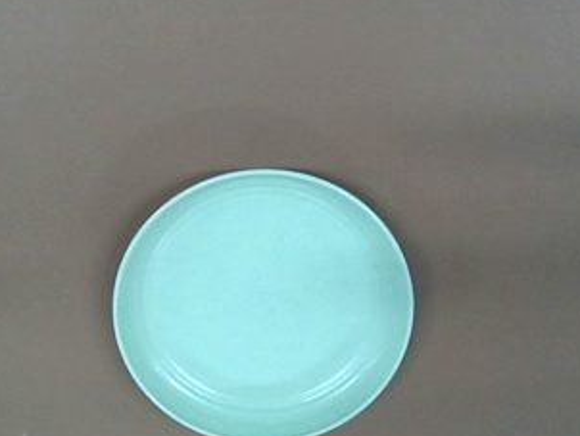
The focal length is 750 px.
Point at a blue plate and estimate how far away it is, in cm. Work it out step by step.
Location: (265, 294)
Opposite edges: (114, 307), (411, 307)
Span in the image = 411 - 114 = 297 px
Real span: about 19.7 cm
Distance = focal length * real span / span in the image = 750 * 19.7 / 297 = 49.7 cm
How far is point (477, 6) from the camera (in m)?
0.458
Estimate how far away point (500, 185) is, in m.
0.492
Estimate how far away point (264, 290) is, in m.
0.508
